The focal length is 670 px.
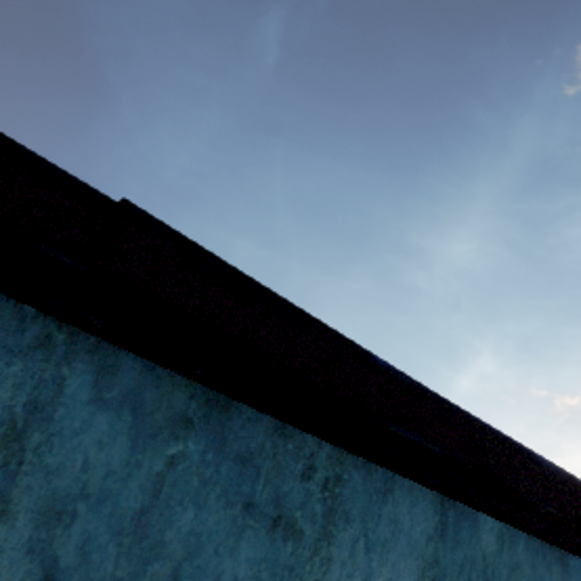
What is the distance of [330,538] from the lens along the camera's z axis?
1.77 metres

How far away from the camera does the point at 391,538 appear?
6.23 ft

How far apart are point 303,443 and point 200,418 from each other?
0.31 metres

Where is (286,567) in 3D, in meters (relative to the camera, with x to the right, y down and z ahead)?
(0.00, 0.72, 1.67)

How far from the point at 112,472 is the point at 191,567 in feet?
0.96

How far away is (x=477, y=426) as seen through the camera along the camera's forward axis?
2098mm

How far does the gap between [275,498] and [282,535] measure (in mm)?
98

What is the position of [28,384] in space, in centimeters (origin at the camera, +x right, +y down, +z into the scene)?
(-51, 20, 141)

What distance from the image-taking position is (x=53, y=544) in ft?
4.48

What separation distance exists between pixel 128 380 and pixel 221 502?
37cm

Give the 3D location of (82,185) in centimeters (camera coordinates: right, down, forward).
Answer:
(-41, -20, 147)

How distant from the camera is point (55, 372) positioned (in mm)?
1441

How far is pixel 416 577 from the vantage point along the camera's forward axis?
1926 mm

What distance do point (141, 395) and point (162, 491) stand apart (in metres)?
0.22

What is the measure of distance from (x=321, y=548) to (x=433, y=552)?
454 mm

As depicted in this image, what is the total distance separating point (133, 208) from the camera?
1517mm

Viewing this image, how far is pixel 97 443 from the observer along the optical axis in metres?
1.46

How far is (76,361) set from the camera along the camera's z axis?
1471 millimetres
